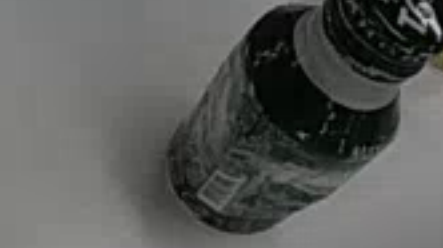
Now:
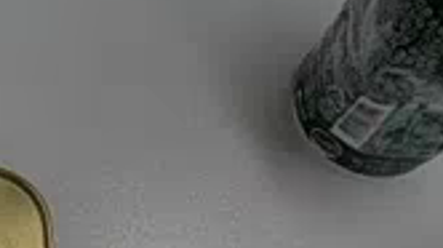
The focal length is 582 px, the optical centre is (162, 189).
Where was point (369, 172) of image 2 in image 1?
[232, 230]
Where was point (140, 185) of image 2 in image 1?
[25, 245]
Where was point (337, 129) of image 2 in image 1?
[201, 194]
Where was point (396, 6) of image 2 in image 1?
[238, 99]
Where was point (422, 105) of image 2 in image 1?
[268, 178]
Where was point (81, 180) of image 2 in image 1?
out of view
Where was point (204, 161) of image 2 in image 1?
[85, 222]
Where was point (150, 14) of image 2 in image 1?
[40, 85]
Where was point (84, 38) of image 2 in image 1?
out of view
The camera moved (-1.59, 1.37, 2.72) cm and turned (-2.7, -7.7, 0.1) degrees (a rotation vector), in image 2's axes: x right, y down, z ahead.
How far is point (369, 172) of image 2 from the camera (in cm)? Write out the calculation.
Same point in image 1: (232, 230)
Lens distortion: small
Corrected for the turn = (232, 230) rotated by (2.7, 7.7, -0.1) degrees = (313, 203)
Disparity in x = 313 - 369 = -56 px
Pixels from centre = 313 - 162 = 151 px
Depth = (focal length * move right - pixels from centre * move ahead) / disparity = (582 * (-1.59) - 151 * 2.72) / (-56) = (-925.38 - 410.72) / (-56) = -1336.1 / (-56) = 23.9 cm
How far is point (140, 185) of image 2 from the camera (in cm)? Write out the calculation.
Same point in image 1: (25, 245)
Lens distortion: small
Corrected for the turn = (25, 245) rotated by (2.7, 7.7, -0.1) degrees = (106, 217)
Disparity in x = 106 - 140 = -34 px
Pixels from centre = 106 - 162 = -56 px
Depth = (focal length * move right - pixels from centre * move ahead) / disparity = (582 * (-1.59) - (-56) * 2.72) / (-34) = (-925.38 - (-152.32)) / (-34) = -773.06 / (-34) = 22.7 cm
